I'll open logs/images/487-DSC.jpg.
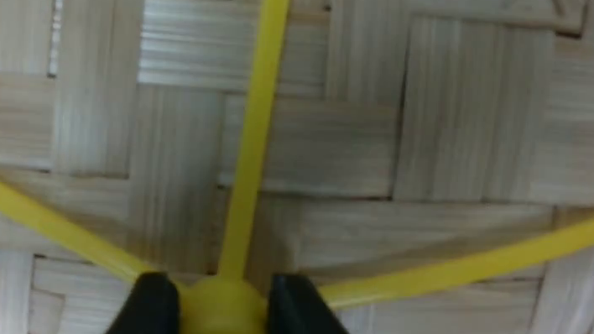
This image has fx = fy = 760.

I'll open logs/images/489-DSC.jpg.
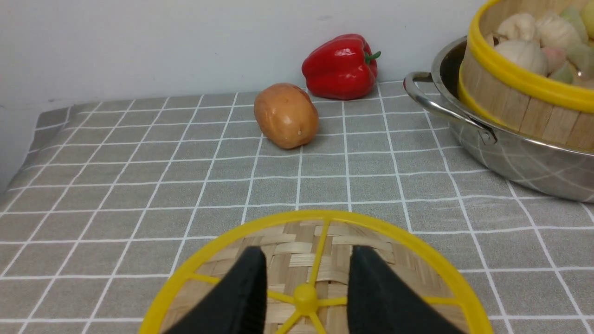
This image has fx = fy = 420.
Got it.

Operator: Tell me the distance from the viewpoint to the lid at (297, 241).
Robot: The lid at (297, 241) sits about 0.300 m away.
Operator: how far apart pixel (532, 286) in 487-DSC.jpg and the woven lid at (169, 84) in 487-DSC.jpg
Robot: About 0.073 m, straight-line.
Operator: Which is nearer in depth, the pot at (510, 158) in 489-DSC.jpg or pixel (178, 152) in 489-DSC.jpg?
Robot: Going with the pot at (510, 158) in 489-DSC.jpg.
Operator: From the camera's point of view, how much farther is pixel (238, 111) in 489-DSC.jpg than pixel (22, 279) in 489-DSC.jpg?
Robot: Pixel (238, 111) in 489-DSC.jpg is 0.183 m farther back.
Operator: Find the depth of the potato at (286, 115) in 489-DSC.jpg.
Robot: Somewhere near 0.383 m.
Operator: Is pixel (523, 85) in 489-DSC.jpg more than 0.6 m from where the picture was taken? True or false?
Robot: false
